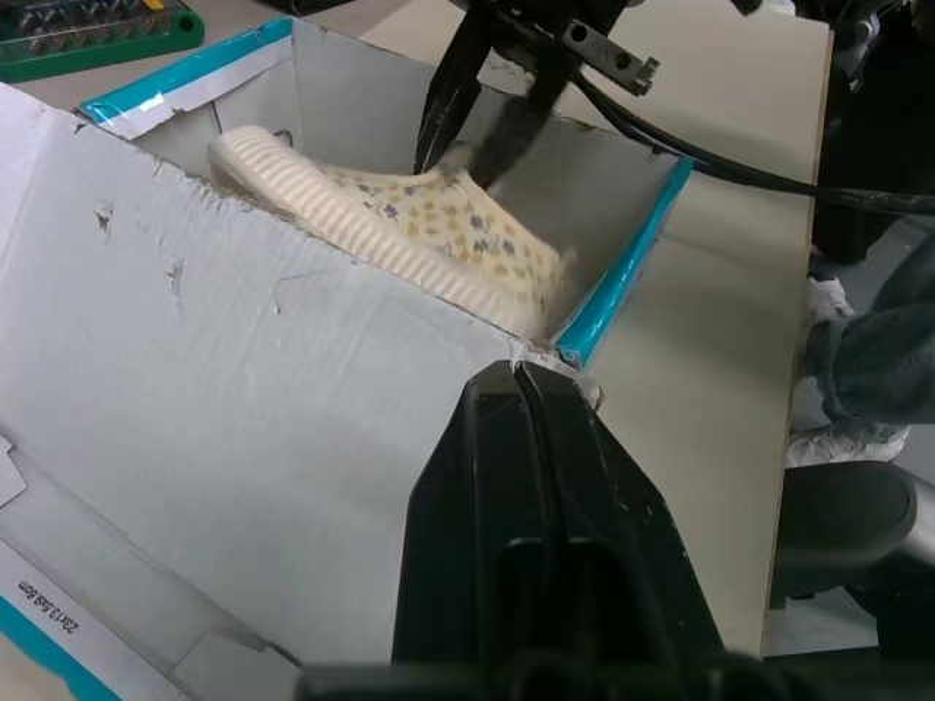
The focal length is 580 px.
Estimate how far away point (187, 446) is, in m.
0.172
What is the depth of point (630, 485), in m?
0.066
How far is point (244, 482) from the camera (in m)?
0.165
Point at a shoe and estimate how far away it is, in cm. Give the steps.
Location: (430, 227)
Opposite edges: (241, 128), (558, 284)
Size in pixels = sqrt((558 - 241)^2 + (284 - 128)^2) = 353 px
True size ≈ 13.7 cm
Distance from the camera = focal length * true size / size in pixels = 580 * 13.7 / 353 = 22.5 cm
